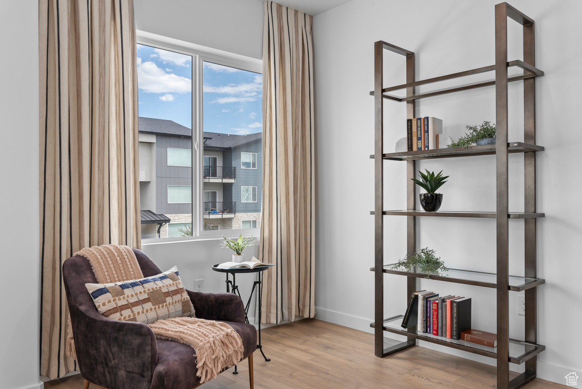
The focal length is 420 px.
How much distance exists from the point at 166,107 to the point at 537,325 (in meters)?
2.96

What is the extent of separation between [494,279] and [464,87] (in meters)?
1.28

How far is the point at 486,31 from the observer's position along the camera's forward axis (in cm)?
281

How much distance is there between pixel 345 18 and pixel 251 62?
3.01 ft

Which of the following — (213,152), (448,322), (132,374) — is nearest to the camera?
(132,374)

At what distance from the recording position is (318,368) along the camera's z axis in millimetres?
2766

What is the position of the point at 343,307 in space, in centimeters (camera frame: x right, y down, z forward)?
(47, 101, 374)

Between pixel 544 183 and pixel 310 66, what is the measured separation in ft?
7.31

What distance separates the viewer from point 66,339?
250 cm

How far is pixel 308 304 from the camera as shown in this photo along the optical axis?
384 cm

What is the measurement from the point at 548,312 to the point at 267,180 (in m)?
2.23

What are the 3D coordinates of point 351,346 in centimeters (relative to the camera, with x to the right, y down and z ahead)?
(46, 114, 317)

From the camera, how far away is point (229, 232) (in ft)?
11.7

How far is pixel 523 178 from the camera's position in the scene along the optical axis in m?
2.66

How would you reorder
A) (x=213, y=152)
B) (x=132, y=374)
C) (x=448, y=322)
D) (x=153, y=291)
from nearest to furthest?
(x=132, y=374), (x=153, y=291), (x=448, y=322), (x=213, y=152)

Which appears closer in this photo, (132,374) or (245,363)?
(132,374)

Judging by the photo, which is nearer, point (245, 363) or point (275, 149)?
point (245, 363)

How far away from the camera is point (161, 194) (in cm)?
321

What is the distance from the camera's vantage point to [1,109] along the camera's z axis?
7.29 feet

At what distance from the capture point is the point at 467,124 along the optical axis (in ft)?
9.53

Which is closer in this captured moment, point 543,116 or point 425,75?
point 543,116

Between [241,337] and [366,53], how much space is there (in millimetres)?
2530

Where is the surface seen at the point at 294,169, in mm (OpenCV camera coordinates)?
(33, -227, 3791)
